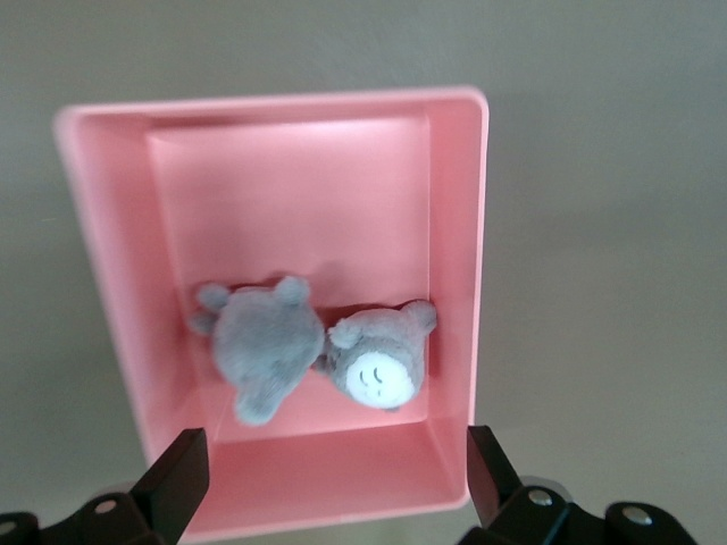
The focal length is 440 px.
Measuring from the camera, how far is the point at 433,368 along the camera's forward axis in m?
0.41

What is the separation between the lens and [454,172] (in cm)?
29.8

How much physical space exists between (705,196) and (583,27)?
0.19 meters

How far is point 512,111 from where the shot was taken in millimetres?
343

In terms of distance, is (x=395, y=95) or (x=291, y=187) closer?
(x=395, y=95)

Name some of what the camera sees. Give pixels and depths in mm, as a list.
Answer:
- toy (381, 363): 328 mm

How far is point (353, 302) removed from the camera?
390mm

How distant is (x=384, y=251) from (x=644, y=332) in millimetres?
276

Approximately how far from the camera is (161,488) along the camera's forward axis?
0.378 ft

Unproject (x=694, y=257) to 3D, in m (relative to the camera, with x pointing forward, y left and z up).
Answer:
(0.407, -0.307, 0.016)

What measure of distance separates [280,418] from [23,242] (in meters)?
0.26

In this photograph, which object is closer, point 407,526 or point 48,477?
point 48,477

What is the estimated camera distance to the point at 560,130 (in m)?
0.35

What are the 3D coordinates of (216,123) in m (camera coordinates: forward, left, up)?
(0.323, 0.110, 0.112)

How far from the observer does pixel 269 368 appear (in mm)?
327

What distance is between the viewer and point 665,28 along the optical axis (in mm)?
334

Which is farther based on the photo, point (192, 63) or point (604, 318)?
point (604, 318)

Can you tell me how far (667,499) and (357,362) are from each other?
0.46 m
